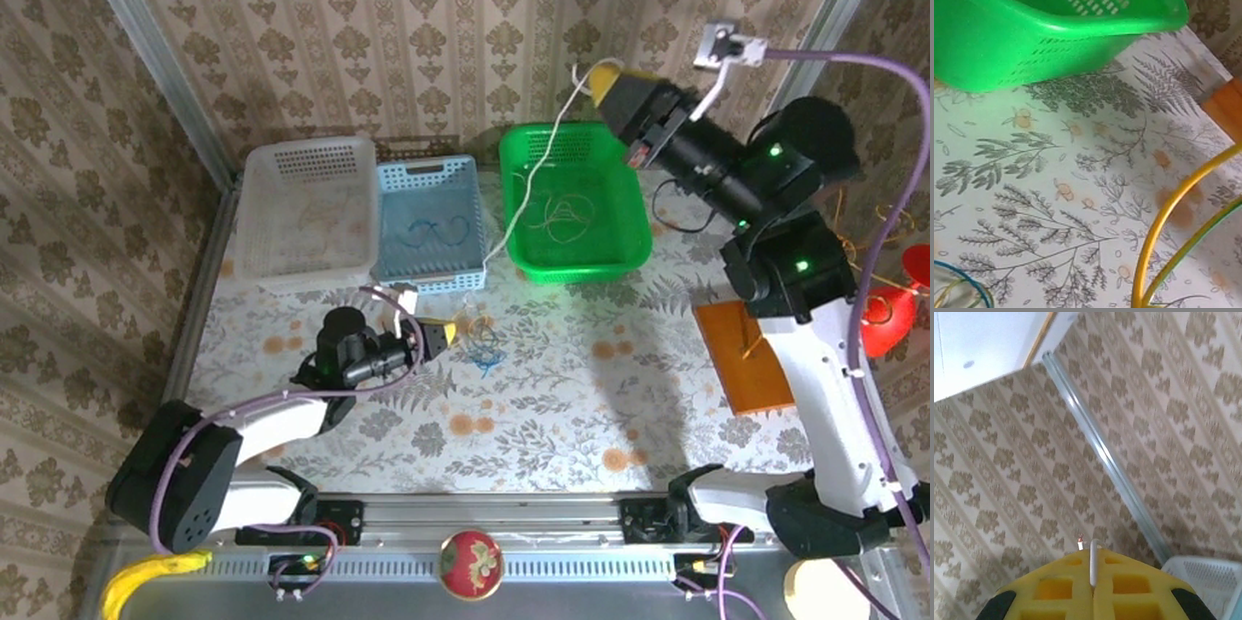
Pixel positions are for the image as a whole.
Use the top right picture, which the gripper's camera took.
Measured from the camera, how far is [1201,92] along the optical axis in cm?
57.3

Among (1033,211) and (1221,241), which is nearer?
(1033,211)

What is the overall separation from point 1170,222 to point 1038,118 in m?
0.131

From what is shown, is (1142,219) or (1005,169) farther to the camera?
(1142,219)

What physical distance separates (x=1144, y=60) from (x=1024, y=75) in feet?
0.763

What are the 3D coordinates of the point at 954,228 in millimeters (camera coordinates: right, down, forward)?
(-71, 41, 260)

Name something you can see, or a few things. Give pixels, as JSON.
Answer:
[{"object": "green-yellow cable", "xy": [1206, 232]}, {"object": "yellow cable", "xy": [1144, 259]}]

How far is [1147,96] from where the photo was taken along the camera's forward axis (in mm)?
485

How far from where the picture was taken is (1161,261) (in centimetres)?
33.6

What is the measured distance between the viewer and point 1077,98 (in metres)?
0.409

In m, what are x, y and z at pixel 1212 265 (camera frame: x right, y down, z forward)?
(0.099, 0.088, 0.366)

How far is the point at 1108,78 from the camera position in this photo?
0.464 metres

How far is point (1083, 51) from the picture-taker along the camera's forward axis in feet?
1.183

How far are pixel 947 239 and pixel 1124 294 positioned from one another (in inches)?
4.49

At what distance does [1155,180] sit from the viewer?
39.6cm

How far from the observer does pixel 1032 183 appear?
1.031 feet

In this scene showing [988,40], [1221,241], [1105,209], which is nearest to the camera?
[988,40]

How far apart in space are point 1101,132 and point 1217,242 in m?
0.135
